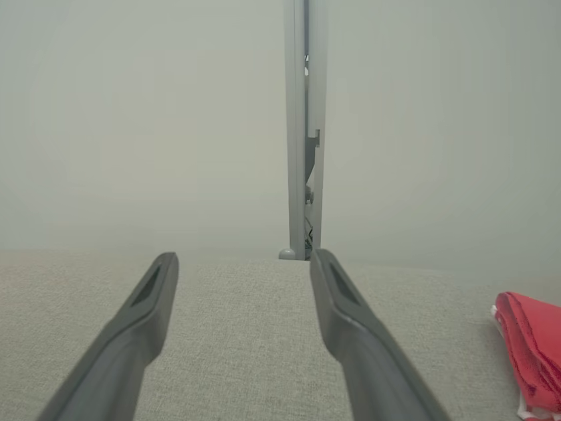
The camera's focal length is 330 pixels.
1. What distance separates pixel column 305, row 9 from the camera? No need to be exact. Reply in plain English.
The distance from the camera to pixel column 305, row 9 is 603 mm.
2. What distance separates pixel column 46, row 31 from the camera? No need to be exact. Reply in plain English.
The distance from the camera to pixel column 46, row 31 is 650 mm.
3. What distance separates pixel column 15, row 334 from the camera? No need to be exact. Reply in plain English.
The distance from the camera to pixel column 15, row 334 is 293 mm.
4. What distance separates pixel column 54, row 63 from the camera? No need to be exact. Reply in plain English.
The distance from the camera to pixel column 54, row 63 is 671 mm.
